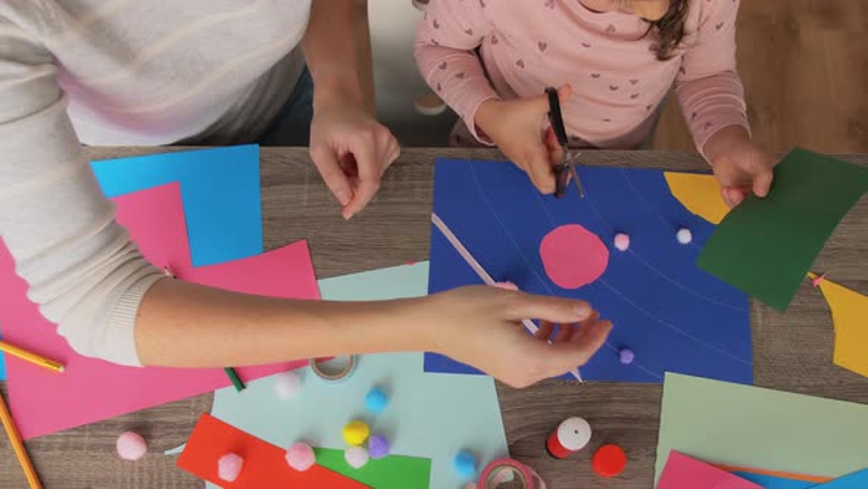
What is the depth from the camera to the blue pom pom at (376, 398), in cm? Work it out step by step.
Edges: (376, 386), (376, 413)
Physical span parallel to the image plane: about 2.9 cm
Apparent span = 413 - 386 = 27 px
Focal length: about 650 px
Distance = focal length * physical span / apparent span = 650 * 2.9 / 27 = 69.8 cm
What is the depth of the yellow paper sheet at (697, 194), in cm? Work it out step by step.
Edges: (667, 171), (719, 223)
Physical span parallel to the image plane: about 8.8 cm
Apparent span = sqrt((719 - 667)^2 + (223 - 171)^2) = 74 px
Distance = focal length * physical span / apparent span = 650 * 8.8 / 74 = 77.3 cm
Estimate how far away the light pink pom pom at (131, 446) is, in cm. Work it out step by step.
Edges: (115, 445), (147, 445)
Physical span parallel to the image plane: about 3.3 cm
Apparent span = 147 - 115 = 32 px
Distance = focal length * physical span / apparent span = 650 * 3.3 / 32 = 67.0 cm
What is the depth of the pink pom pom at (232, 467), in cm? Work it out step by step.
Edges: (230, 452), (230, 482)
Physical span parallel to the image plane: about 3.0 cm
Apparent span = 482 - 452 = 30 px
Distance = focal length * physical span / apparent span = 650 * 3.0 / 30 = 65.0 cm
